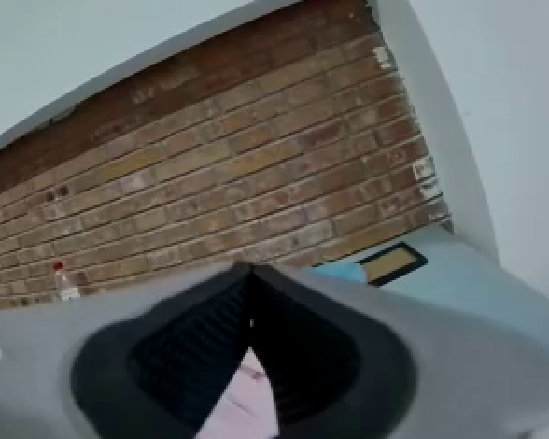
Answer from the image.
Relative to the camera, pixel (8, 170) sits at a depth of 0.798 m.
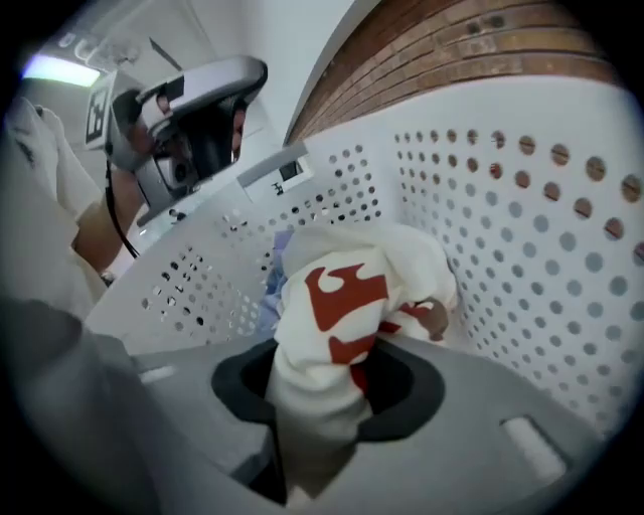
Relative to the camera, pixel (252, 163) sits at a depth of 3.355 m.
